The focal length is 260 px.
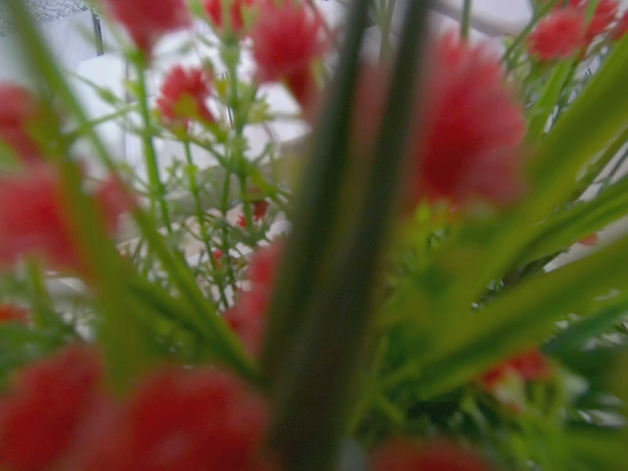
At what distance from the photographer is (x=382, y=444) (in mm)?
75

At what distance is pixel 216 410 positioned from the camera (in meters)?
0.06

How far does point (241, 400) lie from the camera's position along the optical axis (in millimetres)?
59

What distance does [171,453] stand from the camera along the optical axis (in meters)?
0.05

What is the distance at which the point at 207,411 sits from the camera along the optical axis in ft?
0.18
